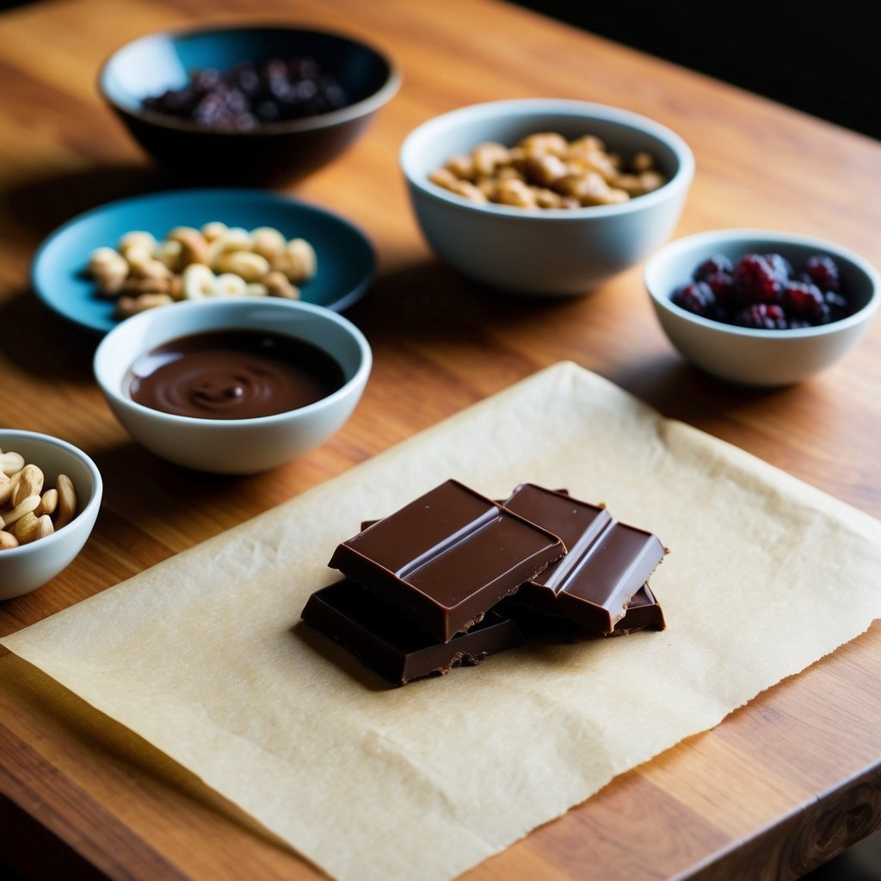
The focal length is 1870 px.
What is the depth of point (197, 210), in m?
0.96
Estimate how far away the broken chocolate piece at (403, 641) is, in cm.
72.6
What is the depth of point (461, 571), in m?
0.73
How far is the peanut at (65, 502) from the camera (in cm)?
75.9
